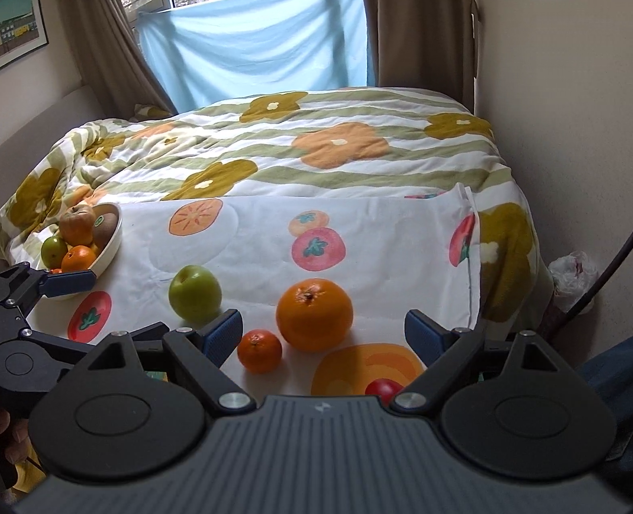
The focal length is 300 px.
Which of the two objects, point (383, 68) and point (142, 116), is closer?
point (383, 68)

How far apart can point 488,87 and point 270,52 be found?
1.09 m

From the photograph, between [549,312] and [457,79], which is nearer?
[549,312]

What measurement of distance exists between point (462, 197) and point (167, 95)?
183.0cm

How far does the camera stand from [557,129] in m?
0.57

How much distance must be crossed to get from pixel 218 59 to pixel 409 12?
1.03 metres

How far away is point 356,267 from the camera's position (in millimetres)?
300

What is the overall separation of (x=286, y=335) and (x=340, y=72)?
60.64 inches

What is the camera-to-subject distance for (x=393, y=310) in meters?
0.26

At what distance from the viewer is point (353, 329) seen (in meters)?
0.25

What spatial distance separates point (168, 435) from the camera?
4.4 cm

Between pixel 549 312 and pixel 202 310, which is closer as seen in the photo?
pixel 202 310

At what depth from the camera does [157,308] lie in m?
0.30

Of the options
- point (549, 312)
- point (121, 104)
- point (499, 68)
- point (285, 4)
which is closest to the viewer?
point (549, 312)

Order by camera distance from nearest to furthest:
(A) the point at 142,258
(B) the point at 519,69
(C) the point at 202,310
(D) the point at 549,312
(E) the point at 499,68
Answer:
(C) the point at 202,310 → (A) the point at 142,258 → (D) the point at 549,312 → (B) the point at 519,69 → (E) the point at 499,68

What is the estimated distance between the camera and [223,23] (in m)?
1.18

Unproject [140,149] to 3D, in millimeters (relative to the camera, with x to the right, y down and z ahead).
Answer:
(-748, -446, 1057)

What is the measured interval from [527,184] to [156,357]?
1083 millimetres

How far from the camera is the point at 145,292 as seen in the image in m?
0.31

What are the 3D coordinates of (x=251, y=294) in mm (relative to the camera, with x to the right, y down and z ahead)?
(-65, 38, 295)

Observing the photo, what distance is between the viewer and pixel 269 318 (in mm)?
273

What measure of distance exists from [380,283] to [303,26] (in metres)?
1.50

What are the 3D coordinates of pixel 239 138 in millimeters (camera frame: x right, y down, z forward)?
(-279, -424, 991)
